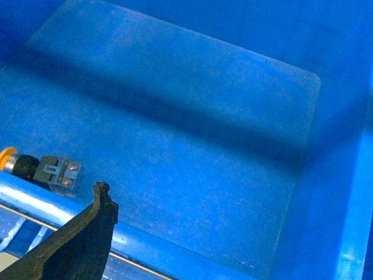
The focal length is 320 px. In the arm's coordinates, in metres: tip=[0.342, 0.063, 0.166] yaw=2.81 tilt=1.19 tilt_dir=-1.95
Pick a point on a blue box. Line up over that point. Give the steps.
Blue box: pixel (370, 57)
Spot straight below the gripper: (215, 274)
Error right in the picture ≈ 0.124 m
Error up in the picture ≈ 0.171 m
Picture right, in the arm's axes = (cos(yaw), sin(yaw)) = (cos(2.81), sin(2.81)) = (-0.946, 0.326)
Picture up, in the arm's axes = (-sin(yaw), cos(yaw)) = (-0.326, -0.946)
Move = error right · picture right + error up · picture up = 0.124 · (-0.946, 0.326) + 0.171 · (-0.326, -0.946) = (-0.173, -0.121) m
Target = tip + move = (0.342, 0.063) + (-0.173, -0.121) = (0.169, -0.058) m
Length of the move = √((-0.173)² + (-0.121)²) = 0.211 m
Lined up already (within 0.02 m)? 0.211 ≥ 0.02, so no
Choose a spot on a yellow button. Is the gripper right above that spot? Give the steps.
Yellow button: pixel (35, 167)
Spot straight below the gripper: (215, 274)
Error right in the picture ≈ -0.169 m
Error up in the picture ≈ 0.119 m
Picture right, in the arm's axes = (cos(yaw), sin(yaw)) = (cos(2.81), sin(2.81)) = (-0.946, 0.326)
Picture up, in the arm's axes = (-sin(yaw), cos(yaw)) = (-0.326, -0.946)
Move = error right · picture right + error up · picture up = -0.169 · (-0.946, 0.326) + 0.119 · (-0.326, -0.946) = (0.121, -0.168) m
Target = tip + move = (0.342, 0.063) + (0.121, -0.168) = (0.463, -0.105) m
Length of the move = √(0.121² + (-0.168)²) = 0.207 m
Lined up (within 0.02 m)? 0.207 ≥ 0.02, so no
